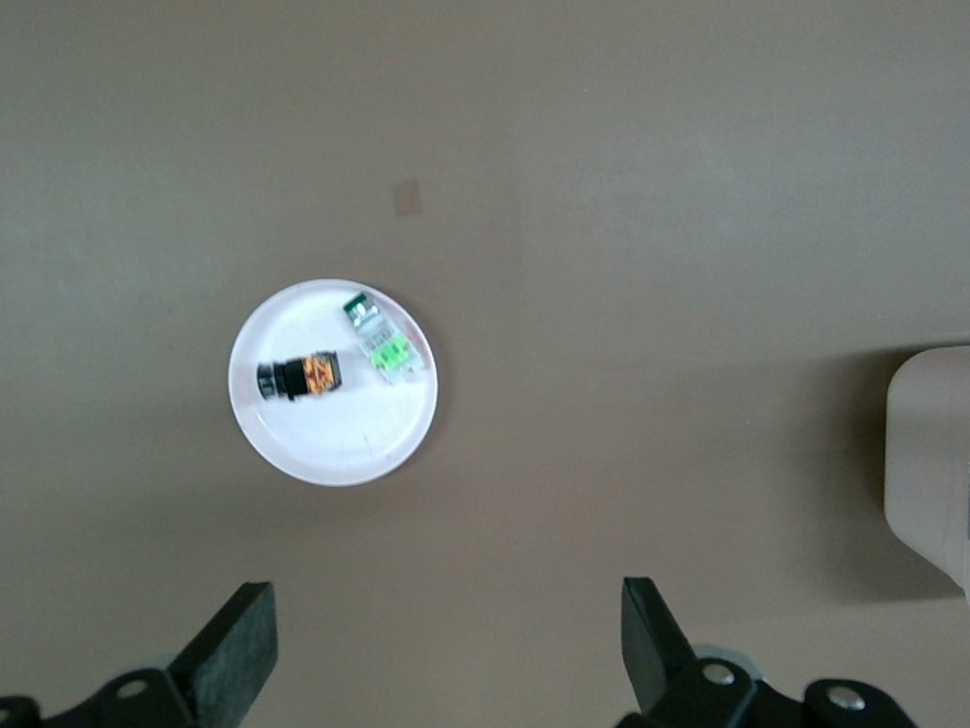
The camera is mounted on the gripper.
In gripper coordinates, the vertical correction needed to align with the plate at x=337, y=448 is 45 mm down.
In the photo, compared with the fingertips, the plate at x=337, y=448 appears higher.
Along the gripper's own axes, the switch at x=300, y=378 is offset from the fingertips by 156 mm to the left, 24 mm up and 353 mm forward.
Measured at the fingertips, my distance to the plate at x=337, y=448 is 410 mm.
